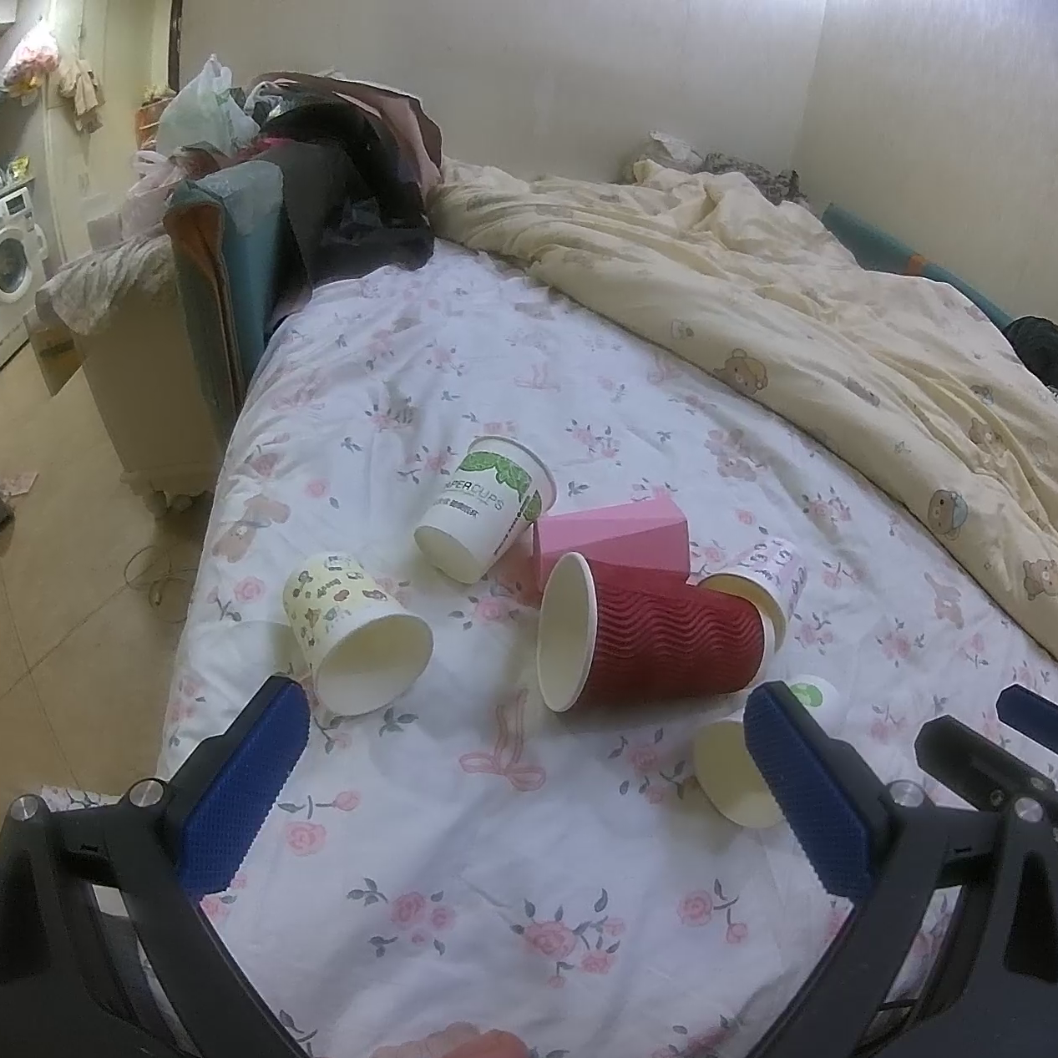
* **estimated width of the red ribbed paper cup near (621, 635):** 7.1cm
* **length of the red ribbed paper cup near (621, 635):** 13.5cm
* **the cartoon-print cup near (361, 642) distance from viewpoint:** 24.8cm
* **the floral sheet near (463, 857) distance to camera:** 21.8cm
